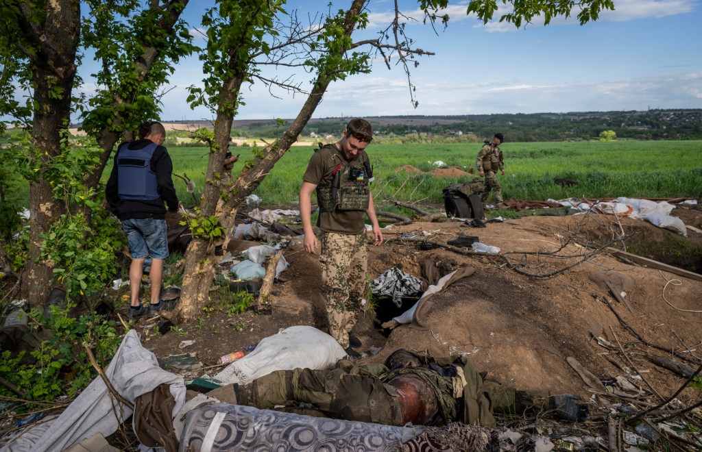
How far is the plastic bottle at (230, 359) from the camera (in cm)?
374.8
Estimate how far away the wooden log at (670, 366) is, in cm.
386.4
